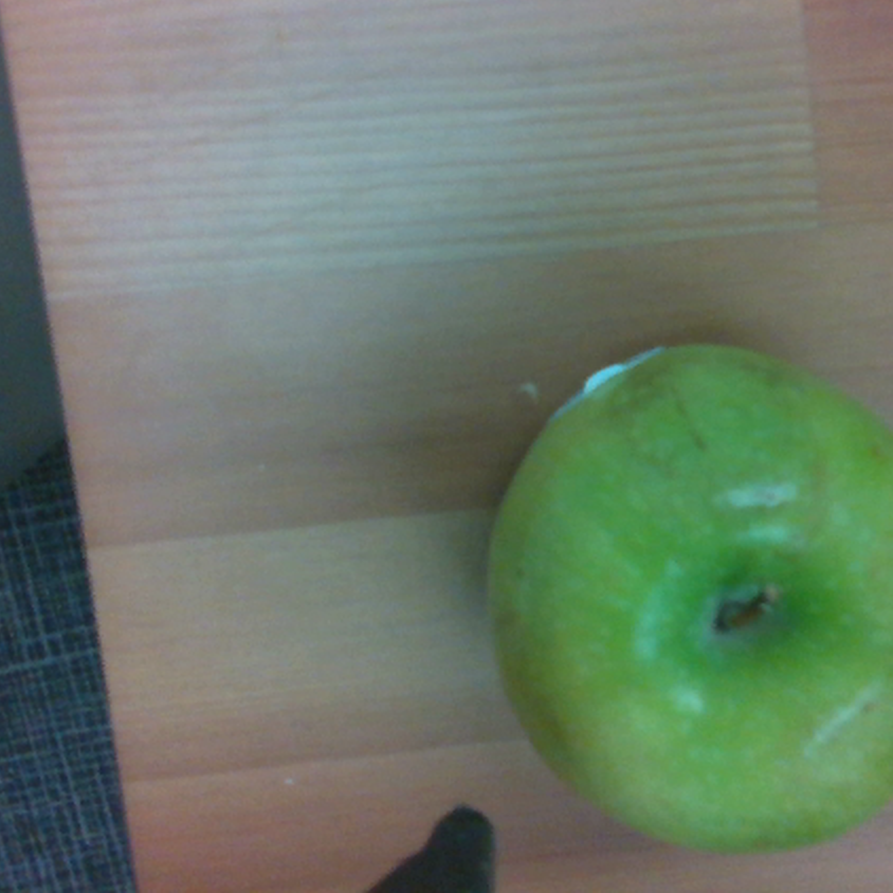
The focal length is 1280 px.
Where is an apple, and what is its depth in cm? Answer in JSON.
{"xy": [733, 580], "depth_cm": 17.5}
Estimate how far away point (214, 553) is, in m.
0.214
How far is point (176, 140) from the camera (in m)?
0.205
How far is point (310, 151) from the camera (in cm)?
20.6
